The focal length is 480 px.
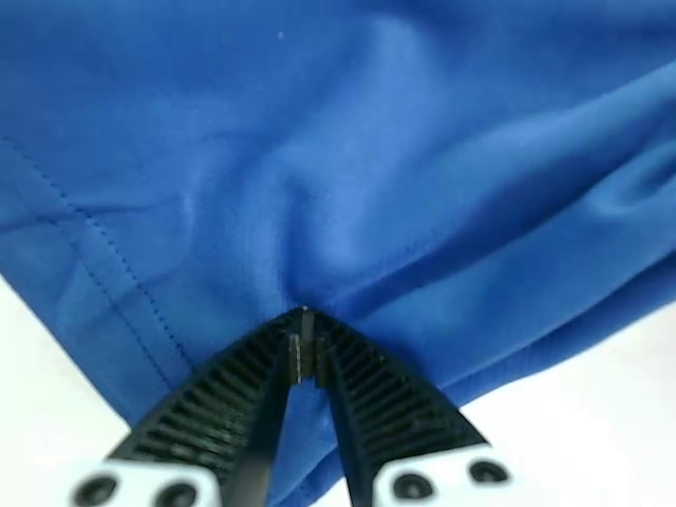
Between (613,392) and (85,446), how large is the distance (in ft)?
0.501

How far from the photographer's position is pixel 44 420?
0.455 ft

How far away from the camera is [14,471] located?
0.469 ft

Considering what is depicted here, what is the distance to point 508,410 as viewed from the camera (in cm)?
13.5

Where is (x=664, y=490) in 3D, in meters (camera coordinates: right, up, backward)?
(0.098, -0.071, -0.141)

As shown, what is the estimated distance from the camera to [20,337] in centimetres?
13.0

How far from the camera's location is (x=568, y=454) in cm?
13.9

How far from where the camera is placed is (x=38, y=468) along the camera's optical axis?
14.4cm

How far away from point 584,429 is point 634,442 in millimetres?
14

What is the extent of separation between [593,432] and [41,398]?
0.158 meters

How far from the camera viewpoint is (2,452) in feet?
0.460

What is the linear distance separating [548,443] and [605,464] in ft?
0.062

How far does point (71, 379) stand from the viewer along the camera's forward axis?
0.440 ft

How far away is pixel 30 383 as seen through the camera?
0.135m

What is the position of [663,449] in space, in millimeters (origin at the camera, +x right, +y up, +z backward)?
(94, -56, -137)

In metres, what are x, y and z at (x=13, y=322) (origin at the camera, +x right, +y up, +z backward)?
(-0.085, -0.018, -0.126)
